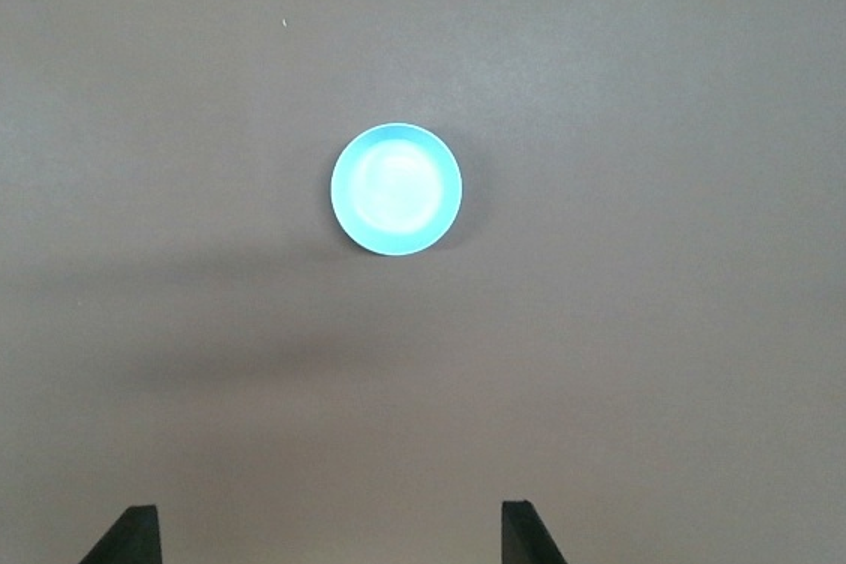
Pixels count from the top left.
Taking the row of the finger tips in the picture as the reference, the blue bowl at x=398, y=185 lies above it.
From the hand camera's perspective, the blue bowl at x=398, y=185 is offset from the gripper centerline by 12.4 centimeters up.
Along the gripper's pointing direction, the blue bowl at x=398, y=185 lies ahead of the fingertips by 41.1 centimeters.
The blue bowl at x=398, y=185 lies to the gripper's right.
